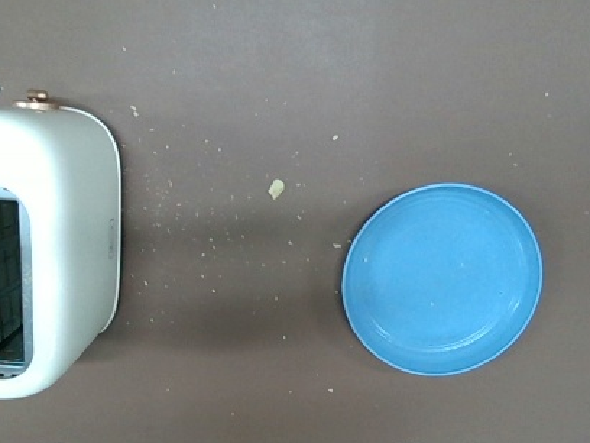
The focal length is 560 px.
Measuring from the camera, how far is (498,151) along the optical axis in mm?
558

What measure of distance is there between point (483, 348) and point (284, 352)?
207mm

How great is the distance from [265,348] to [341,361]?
0.083m

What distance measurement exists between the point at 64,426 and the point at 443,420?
1.371 ft

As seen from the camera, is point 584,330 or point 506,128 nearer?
point 506,128

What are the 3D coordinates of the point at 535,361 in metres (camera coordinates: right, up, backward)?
(0.256, -0.150, -0.602)

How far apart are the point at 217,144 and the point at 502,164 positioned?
280 mm

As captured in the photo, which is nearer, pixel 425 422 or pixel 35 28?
pixel 35 28

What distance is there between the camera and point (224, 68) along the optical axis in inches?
20.97

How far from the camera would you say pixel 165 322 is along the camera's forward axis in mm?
578

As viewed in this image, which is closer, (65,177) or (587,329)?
(65,177)

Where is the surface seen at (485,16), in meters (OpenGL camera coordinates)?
(0.175, 0.189, -0.533)

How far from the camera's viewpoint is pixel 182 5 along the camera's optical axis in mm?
520

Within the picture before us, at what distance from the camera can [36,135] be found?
391 millimetres

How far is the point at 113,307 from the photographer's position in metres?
0.554

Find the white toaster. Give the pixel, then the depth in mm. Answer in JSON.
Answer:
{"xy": [68, 241], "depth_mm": 414}

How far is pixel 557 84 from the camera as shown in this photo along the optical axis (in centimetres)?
54.8

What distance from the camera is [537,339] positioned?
597 millimetres
